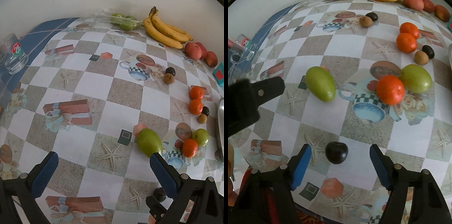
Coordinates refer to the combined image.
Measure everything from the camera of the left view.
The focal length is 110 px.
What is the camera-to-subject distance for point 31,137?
0.17 m

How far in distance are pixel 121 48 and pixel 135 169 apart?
300 millimetres

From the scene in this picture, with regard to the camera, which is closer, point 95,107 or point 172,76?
point 95,107

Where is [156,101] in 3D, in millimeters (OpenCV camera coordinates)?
(93, -22, 218)

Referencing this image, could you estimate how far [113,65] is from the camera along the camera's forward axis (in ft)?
0.81

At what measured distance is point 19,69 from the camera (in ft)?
0.74

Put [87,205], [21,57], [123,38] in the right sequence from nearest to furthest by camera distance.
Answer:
[87,205] < [21,57] < [123,38]

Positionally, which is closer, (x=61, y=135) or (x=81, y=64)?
(x=61, y=135)

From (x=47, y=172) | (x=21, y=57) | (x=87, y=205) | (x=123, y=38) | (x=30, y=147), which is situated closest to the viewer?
(x=47, y=172)

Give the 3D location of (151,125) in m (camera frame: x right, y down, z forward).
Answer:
(0.076, 0.023, 0.199)

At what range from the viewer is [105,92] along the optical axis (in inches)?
8.49

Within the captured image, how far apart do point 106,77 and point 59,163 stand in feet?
0.64

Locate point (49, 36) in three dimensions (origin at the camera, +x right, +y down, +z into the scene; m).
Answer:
(-0.236, -0.304, 0.302)

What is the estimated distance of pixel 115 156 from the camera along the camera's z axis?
172 millimetres

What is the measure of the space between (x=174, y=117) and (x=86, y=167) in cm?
19.9

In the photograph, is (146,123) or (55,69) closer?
(146,123)

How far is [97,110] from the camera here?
0.20 meters

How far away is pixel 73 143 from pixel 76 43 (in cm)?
28.2

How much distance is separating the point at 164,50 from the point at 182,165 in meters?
0.34

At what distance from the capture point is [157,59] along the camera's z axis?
272mm

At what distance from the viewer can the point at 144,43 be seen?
297mm

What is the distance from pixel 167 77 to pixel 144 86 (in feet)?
0.21

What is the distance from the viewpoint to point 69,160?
161 mm
